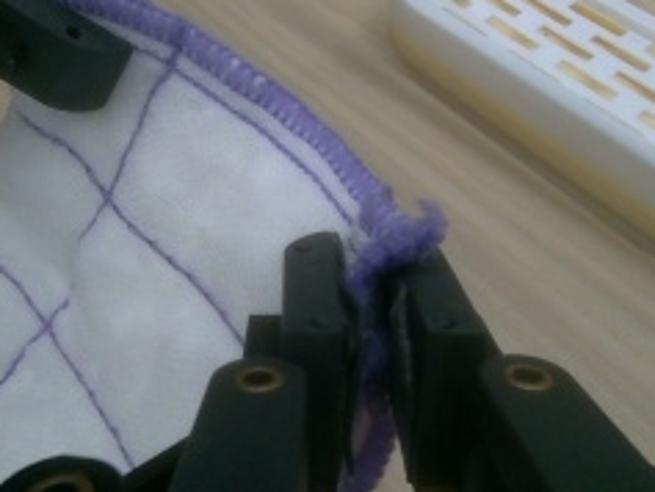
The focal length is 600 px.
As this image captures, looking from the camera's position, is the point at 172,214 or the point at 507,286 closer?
the point at 172,214

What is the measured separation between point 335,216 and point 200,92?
1.43 inches

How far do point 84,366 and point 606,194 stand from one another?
0.161 m

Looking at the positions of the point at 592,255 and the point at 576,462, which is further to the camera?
the point at 592,255

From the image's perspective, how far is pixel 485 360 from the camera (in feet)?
0.237

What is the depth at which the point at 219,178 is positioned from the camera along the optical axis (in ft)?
0.365

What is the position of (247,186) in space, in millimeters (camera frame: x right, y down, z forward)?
(-15, -11, 108)

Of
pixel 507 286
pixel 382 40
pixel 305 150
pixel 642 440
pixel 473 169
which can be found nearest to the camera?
pixel 305 150

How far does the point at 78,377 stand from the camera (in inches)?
6.25

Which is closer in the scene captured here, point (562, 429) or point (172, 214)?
point (562, 429)

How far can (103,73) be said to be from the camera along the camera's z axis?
0.348ft

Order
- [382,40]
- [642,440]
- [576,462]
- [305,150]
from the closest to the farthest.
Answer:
1. [576,462]
2. [305,150]
3. [642,440]
4. [382,40]

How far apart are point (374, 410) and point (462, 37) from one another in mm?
148

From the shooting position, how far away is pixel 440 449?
7.6 cm

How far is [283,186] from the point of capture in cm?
10.4

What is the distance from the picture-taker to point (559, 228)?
0.622 ft

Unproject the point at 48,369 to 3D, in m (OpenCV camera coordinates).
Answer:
(-0.077, 0.034, 0.163)

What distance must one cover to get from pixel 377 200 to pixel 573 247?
11.3cm

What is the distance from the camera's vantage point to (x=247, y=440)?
0.191 ft

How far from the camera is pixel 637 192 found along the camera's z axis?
0.588 feet

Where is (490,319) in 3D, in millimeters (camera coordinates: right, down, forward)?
(47, 21, 175)

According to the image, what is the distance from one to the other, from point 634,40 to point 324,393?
0.196 m
